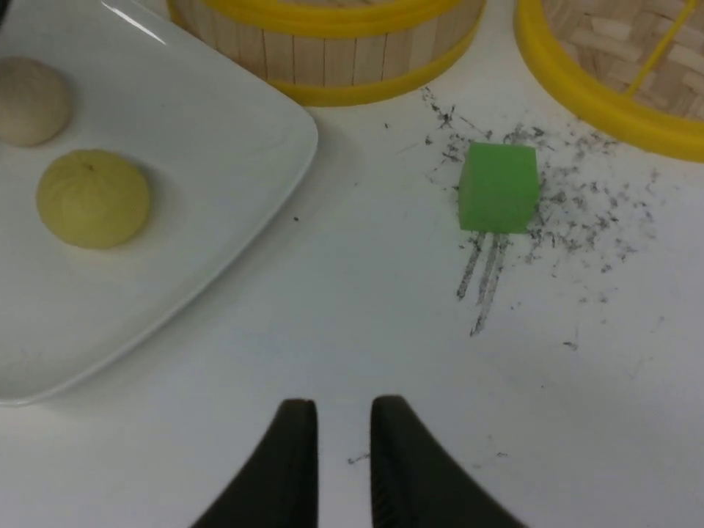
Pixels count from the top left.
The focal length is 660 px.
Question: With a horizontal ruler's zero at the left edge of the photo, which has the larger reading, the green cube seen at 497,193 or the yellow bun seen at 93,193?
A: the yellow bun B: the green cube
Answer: B: the green cube

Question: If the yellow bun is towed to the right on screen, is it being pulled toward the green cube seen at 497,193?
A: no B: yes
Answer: B: yes

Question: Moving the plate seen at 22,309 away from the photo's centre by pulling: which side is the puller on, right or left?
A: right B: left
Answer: B: left

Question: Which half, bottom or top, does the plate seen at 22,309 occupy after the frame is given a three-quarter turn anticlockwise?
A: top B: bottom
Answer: A: top

